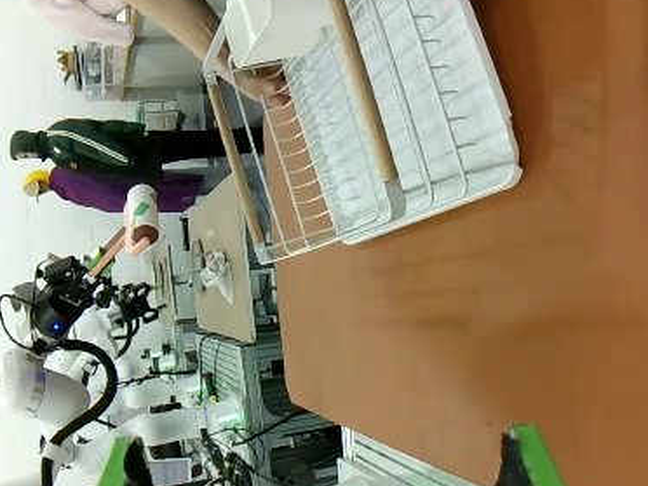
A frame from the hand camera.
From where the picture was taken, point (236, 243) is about 1.94m away.
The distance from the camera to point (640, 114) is 0.43m.
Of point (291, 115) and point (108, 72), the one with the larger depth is point (108, 72).
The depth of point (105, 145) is 2.53m.
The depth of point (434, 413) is 0.77m.
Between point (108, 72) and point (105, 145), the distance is 0.96m.
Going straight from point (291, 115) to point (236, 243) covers 0.86m.
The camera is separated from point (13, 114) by 3.34m.
